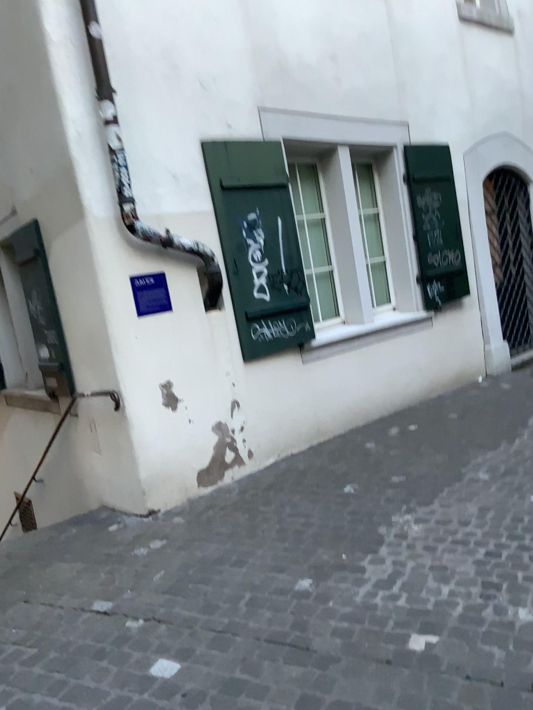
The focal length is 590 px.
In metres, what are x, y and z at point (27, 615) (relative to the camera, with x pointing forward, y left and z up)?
(2.79, 1.12, -1.27)

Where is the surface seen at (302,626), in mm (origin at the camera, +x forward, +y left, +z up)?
(2359, -149, -1117)

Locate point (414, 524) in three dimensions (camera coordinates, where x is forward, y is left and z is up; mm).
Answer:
(3182, -799, -954)

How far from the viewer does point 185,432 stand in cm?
417

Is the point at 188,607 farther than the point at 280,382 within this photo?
No

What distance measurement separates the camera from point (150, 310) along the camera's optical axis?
402 cm

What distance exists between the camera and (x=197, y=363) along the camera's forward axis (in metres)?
4.27

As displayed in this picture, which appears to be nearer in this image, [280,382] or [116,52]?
[116,52]

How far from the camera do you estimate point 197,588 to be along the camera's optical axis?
2.80 meters

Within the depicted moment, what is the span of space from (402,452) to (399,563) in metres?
1.65

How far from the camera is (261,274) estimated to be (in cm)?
467

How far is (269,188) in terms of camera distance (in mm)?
4766

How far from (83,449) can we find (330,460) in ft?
6.09

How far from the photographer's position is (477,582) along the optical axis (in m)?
2.53

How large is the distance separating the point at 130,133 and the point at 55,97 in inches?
19.8

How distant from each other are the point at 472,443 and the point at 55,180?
3.47 meters

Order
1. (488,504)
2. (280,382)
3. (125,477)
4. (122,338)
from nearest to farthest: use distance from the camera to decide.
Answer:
(488,504), (122,338), (125,477), (280,382)

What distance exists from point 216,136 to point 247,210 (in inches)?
23.5

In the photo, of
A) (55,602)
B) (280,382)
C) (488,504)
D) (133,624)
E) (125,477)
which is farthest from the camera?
(280,382)

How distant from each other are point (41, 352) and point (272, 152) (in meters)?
2.43

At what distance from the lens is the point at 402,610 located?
239 cm

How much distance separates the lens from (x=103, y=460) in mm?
4340

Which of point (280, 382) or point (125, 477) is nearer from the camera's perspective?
point (125, 477)
